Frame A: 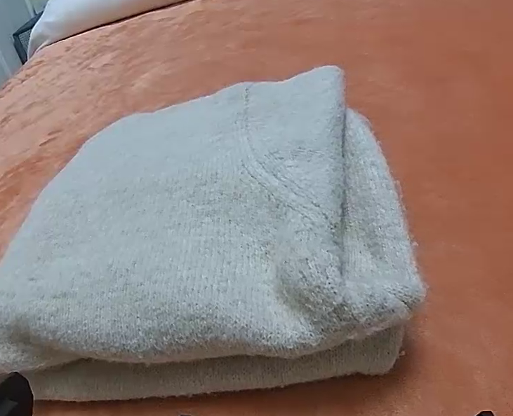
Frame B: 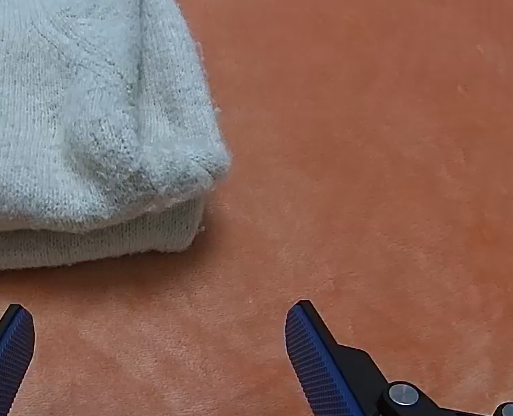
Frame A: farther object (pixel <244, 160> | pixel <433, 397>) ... pixel <244, 160>
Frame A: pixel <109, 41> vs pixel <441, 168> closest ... pixel <441, 168>
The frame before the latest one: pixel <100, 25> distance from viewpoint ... 95.0cm
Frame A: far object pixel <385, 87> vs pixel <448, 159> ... pixel <385, 87>
